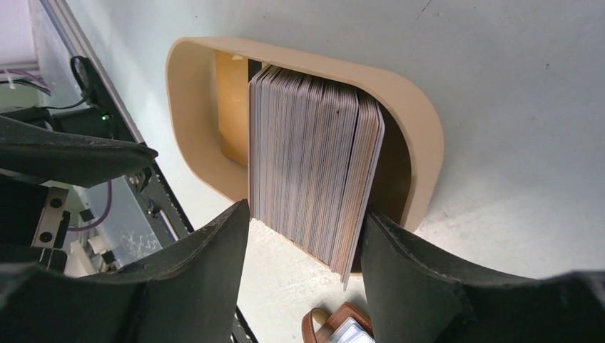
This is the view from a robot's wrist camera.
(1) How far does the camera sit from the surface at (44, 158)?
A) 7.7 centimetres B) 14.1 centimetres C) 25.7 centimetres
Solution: B) 14.1 centimetres
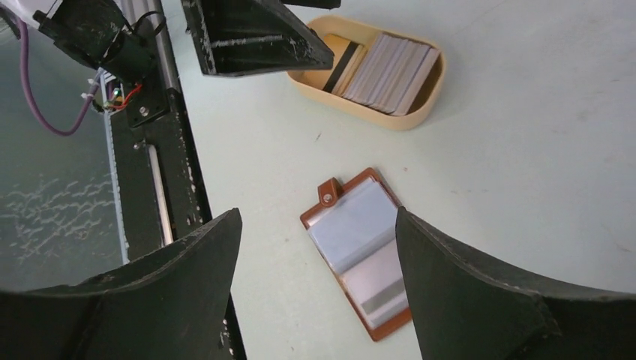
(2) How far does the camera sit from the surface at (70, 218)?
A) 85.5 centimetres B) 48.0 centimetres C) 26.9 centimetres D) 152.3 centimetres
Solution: B) 48.0 centimetres
